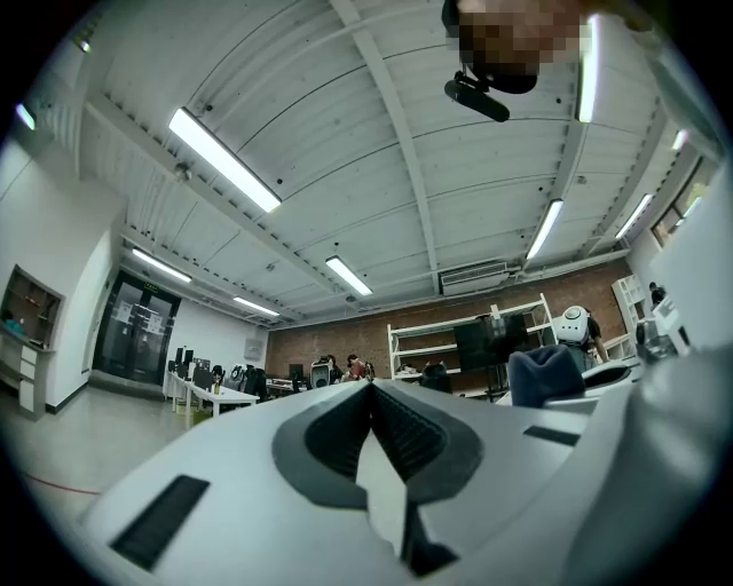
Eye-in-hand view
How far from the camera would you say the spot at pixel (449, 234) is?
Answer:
2.373 m.
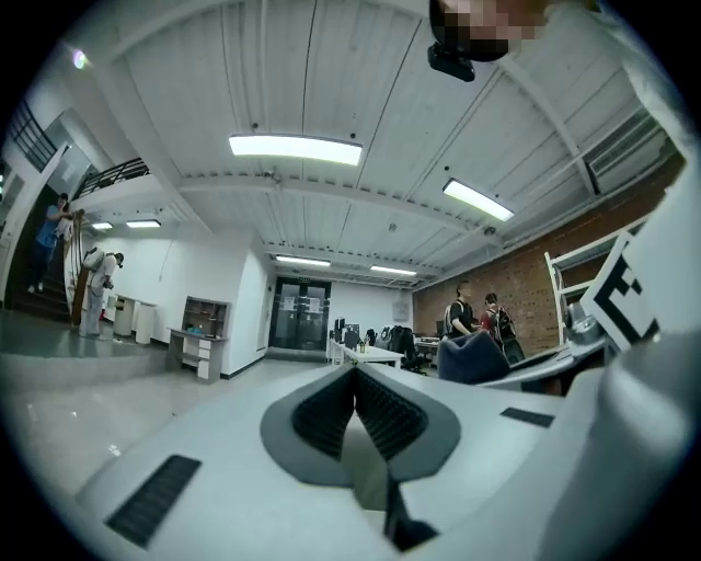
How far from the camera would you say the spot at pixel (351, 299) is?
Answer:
5.045 m.
